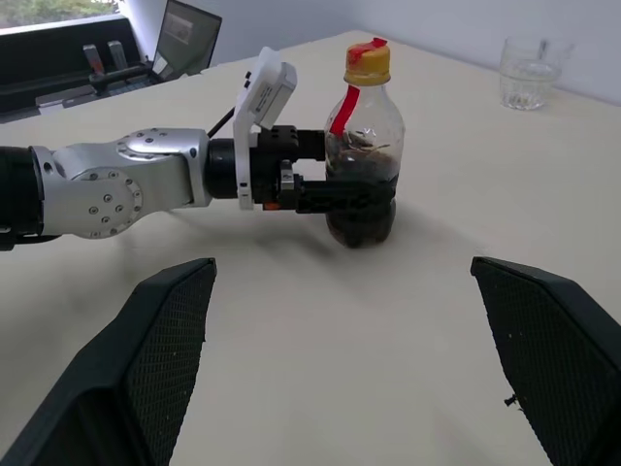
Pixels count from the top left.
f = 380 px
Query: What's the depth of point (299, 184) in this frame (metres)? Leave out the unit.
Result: 0.290
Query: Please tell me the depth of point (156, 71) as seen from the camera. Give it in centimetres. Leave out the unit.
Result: 108.3
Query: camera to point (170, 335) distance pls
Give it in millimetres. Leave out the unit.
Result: 71
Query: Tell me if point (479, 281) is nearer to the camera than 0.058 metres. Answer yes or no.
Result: no
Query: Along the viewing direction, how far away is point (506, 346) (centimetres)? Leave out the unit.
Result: 8.6
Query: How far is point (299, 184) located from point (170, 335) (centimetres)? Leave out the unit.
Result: 22.7
